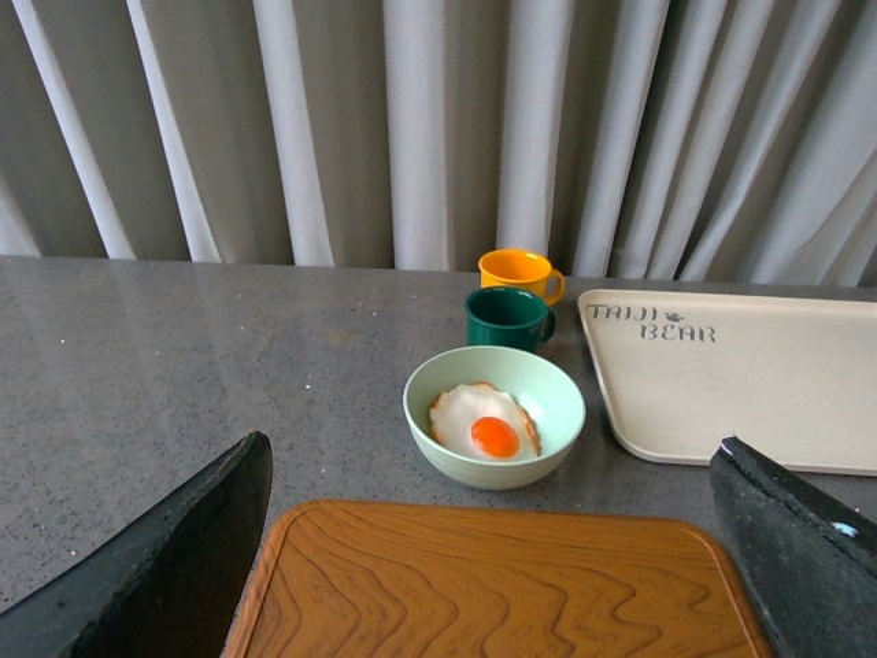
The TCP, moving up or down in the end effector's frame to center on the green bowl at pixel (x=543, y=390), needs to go 18.7 cm down.
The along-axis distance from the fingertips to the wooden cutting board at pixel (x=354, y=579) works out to 13.0 cm.
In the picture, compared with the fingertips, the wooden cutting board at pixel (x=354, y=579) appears lower.
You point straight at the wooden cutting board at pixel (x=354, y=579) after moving 5.8 cm to the left and 21.6 cm down.
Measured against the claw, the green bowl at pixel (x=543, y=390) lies right.
